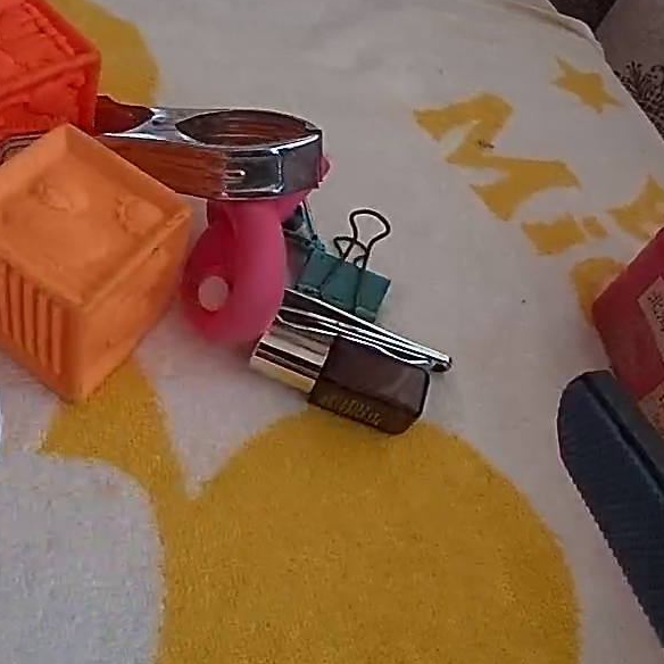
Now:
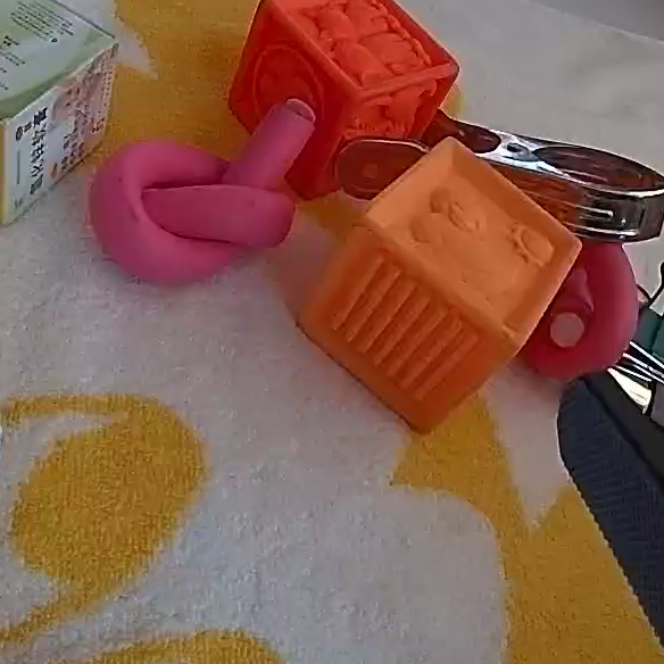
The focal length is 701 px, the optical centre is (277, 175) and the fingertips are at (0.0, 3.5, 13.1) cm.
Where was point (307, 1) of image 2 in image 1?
out of view
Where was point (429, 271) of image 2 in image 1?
[7, 252]
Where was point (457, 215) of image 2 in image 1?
[49, 196]
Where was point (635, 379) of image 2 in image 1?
[316, 335]
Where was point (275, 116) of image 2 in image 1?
out of view
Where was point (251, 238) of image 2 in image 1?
out of view
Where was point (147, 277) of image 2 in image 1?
out of view
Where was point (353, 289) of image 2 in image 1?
out of view
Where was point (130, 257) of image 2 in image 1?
out of view
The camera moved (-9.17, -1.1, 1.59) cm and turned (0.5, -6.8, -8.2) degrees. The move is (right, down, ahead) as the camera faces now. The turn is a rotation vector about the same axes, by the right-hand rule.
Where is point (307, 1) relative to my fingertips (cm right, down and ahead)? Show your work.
Match in image 1: out of view, so can't triangulate
Estimated depth: about 23.9 cm
Right of the camera: about 1.1 cm
Down from the camera: about -6.1 cm
Offset = (right, down, depth) - fingertips = (1.1, -6.1, 23.9) - (0.0, 3.5, 13.1) = (1.1, -9.6, 10.8) cm
Between the fingers? no
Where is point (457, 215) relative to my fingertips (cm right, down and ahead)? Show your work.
Match in image 1: (49, 196)
Lens distortion: small
Without the rotation = (49, 196) rotated by (-0.5, 6.8, 8.2) degrees = (137, 175)
Disparity in x = 137 - 457 = -320 px
Pixels from centre = 137 - 277 = -140 px
Depth = (focal length * move right - pixels from centre * move ahead) / disparity = (701 * (-9.17) - (-140) * 1.59) / (-320) = (-6428.17 - (-222.6)) / (-320) = -6205.57 / (-320) = 19.4 cm
Right of the camera = (x - centre x) * depth / focal length = (457 - 277) * 19.4 / 701 = 5.0 cm
Down from the camera = (y - centre y) * depth / focal length = (215 - 175) * 19.4 / 701 = 1.1 cm
Offset = (right, down, depth) - fingertips = (5.0, 1.1, 19.4) - (0.0, 3.5, 13.1) = (5.0, -2.4, 6.3) cm
Between the fingers? no
